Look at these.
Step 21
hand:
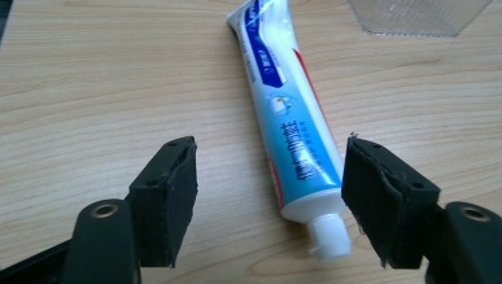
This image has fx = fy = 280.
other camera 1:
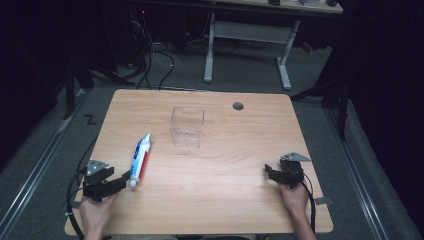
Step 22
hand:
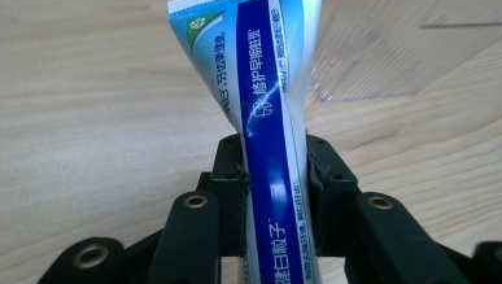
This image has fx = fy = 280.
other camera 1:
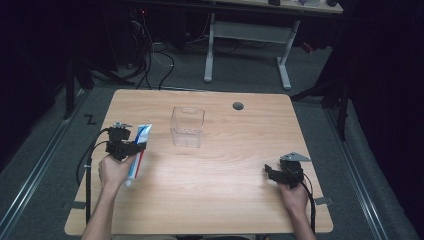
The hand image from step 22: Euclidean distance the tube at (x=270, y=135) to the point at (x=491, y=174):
0.247 meters
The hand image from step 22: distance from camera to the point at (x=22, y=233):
0.149 meters
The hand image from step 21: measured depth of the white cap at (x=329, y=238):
0.132 meters
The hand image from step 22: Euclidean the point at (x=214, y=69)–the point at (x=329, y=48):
0.136 meters
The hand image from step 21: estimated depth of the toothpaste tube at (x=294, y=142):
0.140 meters
